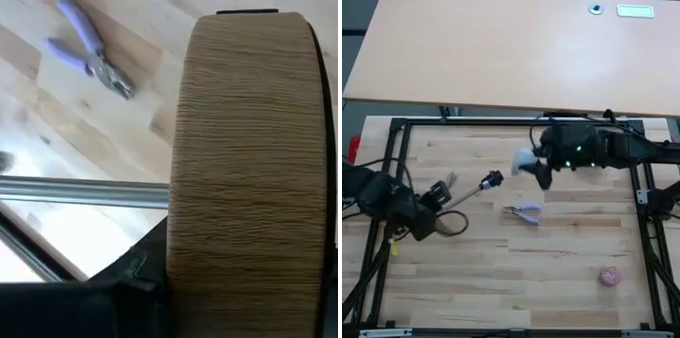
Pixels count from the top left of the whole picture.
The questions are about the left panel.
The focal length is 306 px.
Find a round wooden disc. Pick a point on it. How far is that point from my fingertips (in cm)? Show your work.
Where the fingertips would meet: pixel (228, 225), depth: about 11.0 cm
Round wooden disc: pixel (250, 169), depth: about 7.0 cm
Forward = object depth - fingertip depth = 7.0 - 11.0 = -4.0 cm
Right of the fingertips: about 0.1 cm
Down from the fingertips: about -2.0 cm
Distance = sqrt(forward^2 + right^2 + down^2) = sqrt((-4.0)^2 + 0.1^2 + (-2.0)^2) = 4.5 cm
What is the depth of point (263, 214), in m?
0.067
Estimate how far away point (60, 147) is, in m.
0.443
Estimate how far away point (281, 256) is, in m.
0.066
